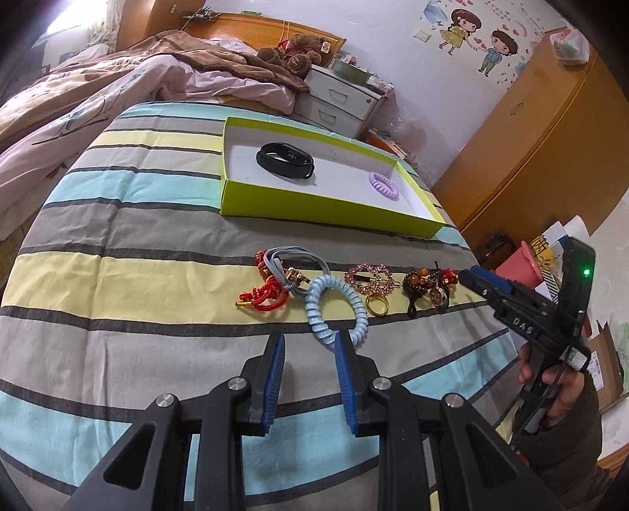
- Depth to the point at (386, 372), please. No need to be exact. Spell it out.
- Sixteen centimetres.
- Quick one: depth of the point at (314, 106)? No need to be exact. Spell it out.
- One hundred four centimetres.
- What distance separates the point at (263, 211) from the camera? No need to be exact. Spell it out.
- Nineteen centimetres.
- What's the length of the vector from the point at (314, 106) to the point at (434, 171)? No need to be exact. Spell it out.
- Ninety-five centimetres.
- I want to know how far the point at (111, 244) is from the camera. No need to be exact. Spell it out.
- Twelve centimetres.
